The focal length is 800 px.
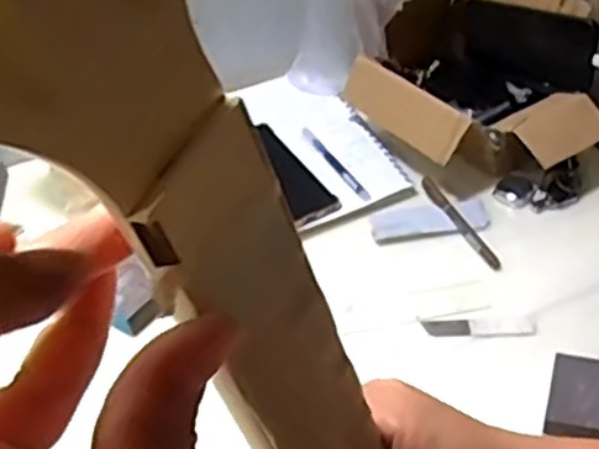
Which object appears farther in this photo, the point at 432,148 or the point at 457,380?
the point at 432,148

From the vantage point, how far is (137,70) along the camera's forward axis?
0.497 feet

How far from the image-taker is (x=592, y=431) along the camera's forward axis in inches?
23.01

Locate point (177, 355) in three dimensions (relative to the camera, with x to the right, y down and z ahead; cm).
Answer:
(-2.2, 2.5, 15.4)

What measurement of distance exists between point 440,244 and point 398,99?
16.6cm

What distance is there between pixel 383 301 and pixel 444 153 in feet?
0.560

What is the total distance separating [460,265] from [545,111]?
191 mm

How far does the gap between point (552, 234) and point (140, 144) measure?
2.217 ft

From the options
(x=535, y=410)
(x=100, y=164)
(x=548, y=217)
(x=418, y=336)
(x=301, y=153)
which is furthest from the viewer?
(x=301, y=153)

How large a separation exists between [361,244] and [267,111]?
229 millimetres

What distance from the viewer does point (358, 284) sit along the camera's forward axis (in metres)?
0.755

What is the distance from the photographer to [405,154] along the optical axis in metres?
0.860

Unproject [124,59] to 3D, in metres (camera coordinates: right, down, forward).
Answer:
(-0.029, -0.028, 0.150)

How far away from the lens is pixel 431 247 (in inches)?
30.65

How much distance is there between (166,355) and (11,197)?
813 mm

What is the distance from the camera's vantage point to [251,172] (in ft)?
0.569

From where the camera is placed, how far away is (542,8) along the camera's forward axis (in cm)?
82.8

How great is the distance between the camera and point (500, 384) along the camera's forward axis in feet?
2.138

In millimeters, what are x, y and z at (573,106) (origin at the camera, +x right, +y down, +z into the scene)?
(281, -122, 801)

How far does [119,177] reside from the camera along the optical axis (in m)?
0.146

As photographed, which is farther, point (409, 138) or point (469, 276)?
point (409, 138)

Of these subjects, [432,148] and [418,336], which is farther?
[432,148]

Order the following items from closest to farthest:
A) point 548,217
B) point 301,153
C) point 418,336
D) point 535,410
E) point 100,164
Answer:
1. point 100,164
2. point 535,410
3. point 418,336
4. point 548,217
5. point 301,153
